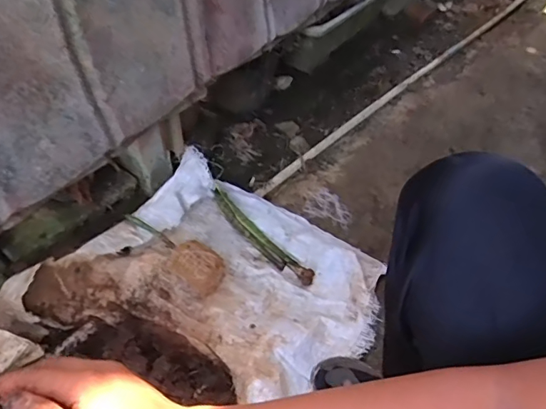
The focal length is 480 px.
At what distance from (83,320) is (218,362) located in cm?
24.2

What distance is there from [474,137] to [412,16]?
1.678ft

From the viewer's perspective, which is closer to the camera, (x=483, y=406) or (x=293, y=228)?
(x=483, y=406)

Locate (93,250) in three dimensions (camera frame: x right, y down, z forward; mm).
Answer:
(-317, 82, 850)

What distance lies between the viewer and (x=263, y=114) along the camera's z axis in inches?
47.78

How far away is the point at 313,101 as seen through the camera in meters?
1.256

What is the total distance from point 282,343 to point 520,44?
1.231 metres

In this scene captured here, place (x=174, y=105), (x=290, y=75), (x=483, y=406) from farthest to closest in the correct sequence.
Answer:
1. (x=290, y=75)
2. (x=174, y=105)
3. (x=483, y=406)

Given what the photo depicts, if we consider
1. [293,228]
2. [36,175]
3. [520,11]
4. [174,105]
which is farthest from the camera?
[520,11]

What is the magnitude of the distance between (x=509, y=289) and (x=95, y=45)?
1.949 feet

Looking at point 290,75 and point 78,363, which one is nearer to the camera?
point 78,363

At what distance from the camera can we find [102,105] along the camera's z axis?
707 mm

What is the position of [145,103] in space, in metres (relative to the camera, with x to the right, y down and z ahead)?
(-0.204, -0.162, 0.771)

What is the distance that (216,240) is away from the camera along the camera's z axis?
95.0 cm

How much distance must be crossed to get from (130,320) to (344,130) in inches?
26.31

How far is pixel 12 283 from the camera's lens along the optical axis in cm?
78.1

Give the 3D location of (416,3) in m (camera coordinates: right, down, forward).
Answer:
(0.444, -0.623, 1.492)

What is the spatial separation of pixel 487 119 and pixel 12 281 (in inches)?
43.36

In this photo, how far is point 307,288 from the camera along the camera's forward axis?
89.6 cm

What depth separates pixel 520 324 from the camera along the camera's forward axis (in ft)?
1.286

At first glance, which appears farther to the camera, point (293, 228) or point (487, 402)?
point (293, 228)

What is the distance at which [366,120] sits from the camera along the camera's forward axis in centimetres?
123.2

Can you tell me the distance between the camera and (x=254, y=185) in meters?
1.053
